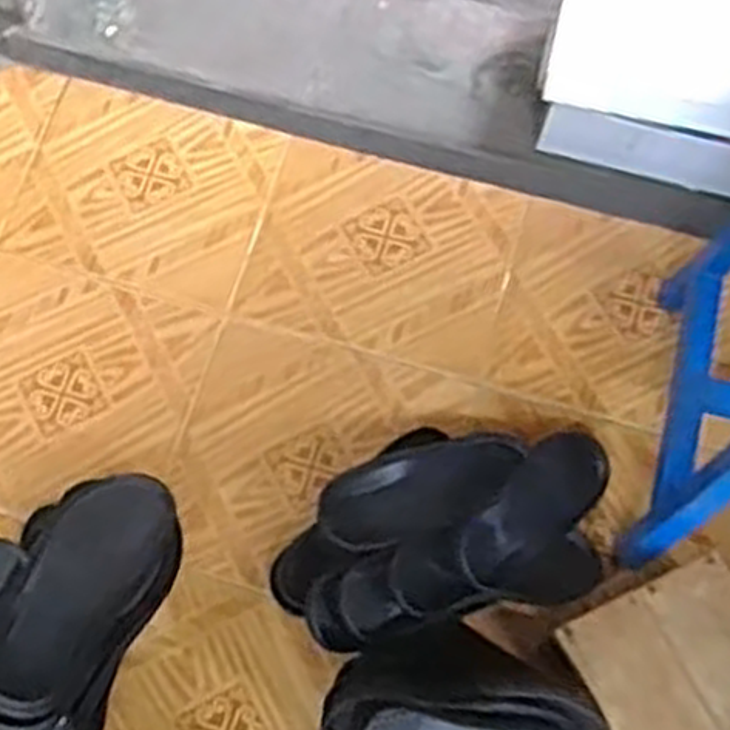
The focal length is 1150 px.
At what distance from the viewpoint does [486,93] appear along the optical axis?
144.6cm

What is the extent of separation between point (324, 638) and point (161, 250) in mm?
515

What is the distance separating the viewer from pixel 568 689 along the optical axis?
1.140 m

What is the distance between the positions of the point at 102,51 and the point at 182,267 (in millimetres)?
326

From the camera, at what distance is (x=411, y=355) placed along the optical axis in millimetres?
1314

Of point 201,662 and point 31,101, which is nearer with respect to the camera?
point 201,662

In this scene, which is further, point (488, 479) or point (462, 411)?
point (462, 411)

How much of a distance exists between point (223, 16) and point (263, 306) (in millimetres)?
409

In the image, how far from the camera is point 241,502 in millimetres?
1253

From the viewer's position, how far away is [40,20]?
144.3 cm

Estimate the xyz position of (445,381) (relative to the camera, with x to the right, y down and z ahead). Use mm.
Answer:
(87, 19, 1299)

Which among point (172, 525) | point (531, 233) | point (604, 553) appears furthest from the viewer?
point (531, 233)

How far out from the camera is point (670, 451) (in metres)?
1.196

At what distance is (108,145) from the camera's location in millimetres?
1409

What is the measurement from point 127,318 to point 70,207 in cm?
16.7

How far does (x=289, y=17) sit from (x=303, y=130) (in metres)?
0.171

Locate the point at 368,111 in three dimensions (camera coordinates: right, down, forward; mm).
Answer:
(2, -311, 1436)

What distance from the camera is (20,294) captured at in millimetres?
1333

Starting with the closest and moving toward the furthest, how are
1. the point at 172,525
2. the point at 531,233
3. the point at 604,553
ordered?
the point at 172,525 < the point at 604,553 < the point at 531,233

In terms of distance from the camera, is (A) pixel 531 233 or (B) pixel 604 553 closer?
(B) pixel 604 553

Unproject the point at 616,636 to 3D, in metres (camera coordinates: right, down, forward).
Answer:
(0.230, 0.252, 1.096)

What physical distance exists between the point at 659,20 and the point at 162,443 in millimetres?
735

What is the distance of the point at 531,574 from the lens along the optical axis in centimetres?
119.7
